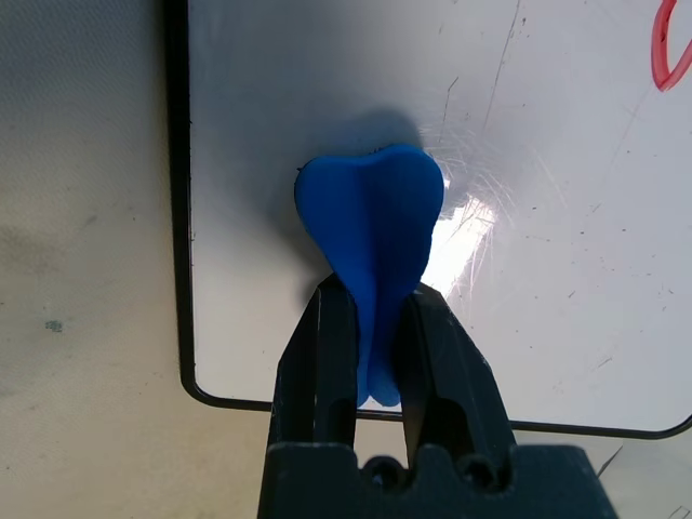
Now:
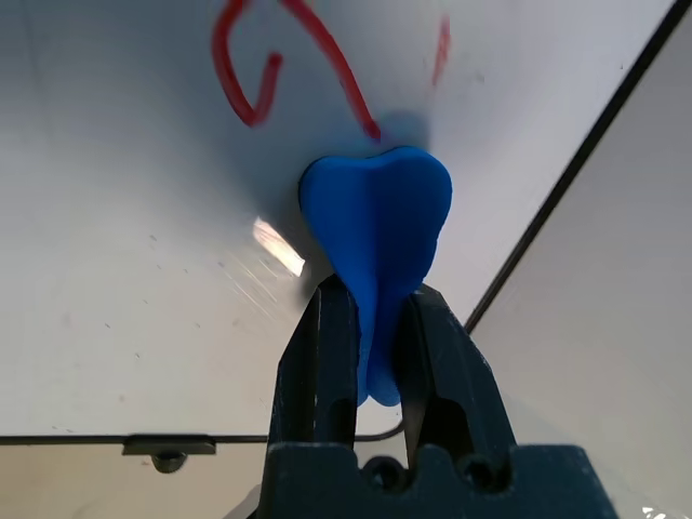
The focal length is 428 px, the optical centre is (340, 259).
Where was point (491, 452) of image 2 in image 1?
on the gripper
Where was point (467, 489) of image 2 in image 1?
on the gripper
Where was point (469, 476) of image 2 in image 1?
on the gripper
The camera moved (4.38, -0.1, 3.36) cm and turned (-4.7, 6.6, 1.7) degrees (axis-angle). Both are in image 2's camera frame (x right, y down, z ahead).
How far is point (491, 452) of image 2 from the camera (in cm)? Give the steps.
In image 1: it moves with the camera, so can't triangulate
Depth ~ 7.0 cm
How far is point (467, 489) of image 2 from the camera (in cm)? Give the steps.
In image 1: it moves with the camera, so can't triangulate
Depth ~ 6.0 cm
